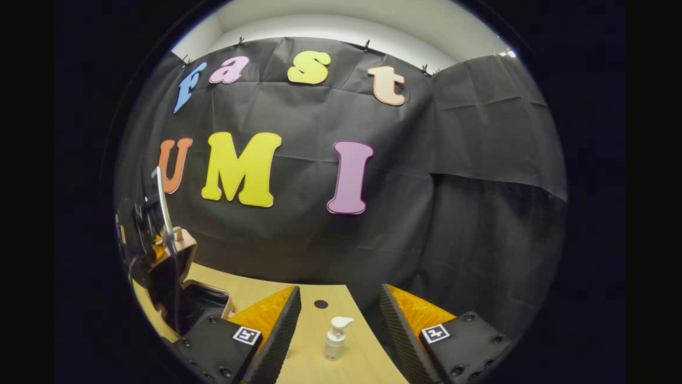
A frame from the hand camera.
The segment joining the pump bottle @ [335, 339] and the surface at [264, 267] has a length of 553 millimeters.
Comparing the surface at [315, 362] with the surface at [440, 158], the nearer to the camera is the surface at [315, 362].
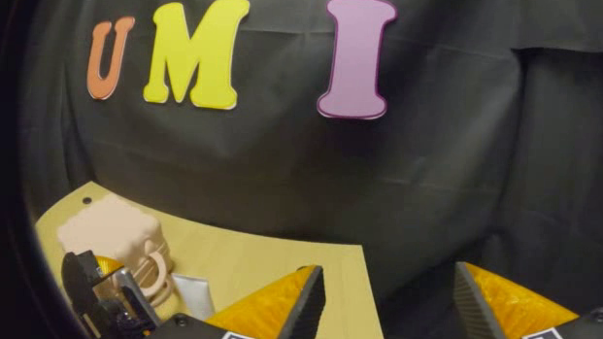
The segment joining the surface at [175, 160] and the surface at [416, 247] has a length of 756 millimeters.
